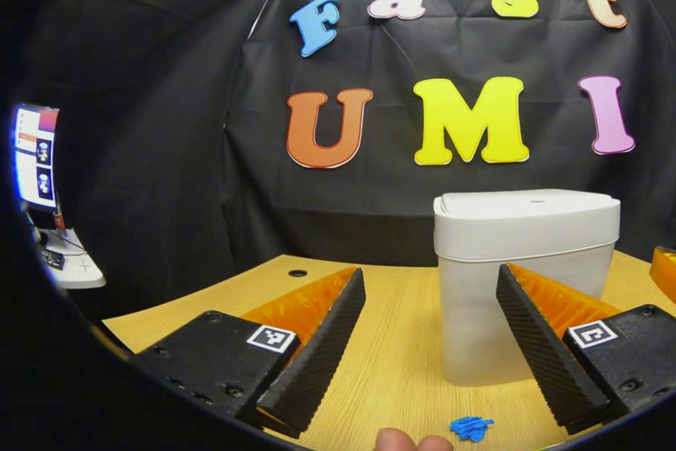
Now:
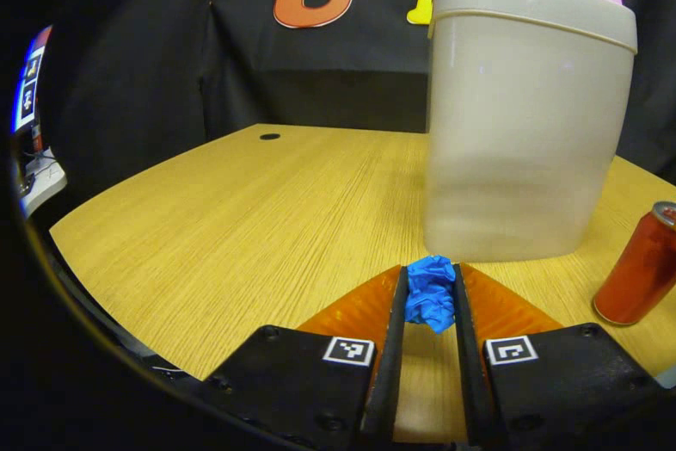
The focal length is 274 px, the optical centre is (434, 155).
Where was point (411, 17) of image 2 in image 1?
[418, 158]
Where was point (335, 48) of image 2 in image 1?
[351, 189]
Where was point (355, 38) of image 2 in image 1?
[368, 179]
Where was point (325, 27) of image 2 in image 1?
[338, 169]
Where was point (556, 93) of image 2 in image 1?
hidden
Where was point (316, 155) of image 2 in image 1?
hidden
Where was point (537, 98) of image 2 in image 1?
hidden
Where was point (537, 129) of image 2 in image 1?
hidden
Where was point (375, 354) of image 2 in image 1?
on the gripper
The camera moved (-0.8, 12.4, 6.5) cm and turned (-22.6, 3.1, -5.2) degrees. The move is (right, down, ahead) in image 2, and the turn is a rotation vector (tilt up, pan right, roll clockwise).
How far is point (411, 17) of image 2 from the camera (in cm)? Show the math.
Match in image 1: (418, 158)
Lens distortion: too large to triangulate
Depth: about 66.3 cm
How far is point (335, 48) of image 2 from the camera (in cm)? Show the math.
Match in image 1: (351, 189)
Lens distortion: too large to triangulate
Depth: about 67.3 cm
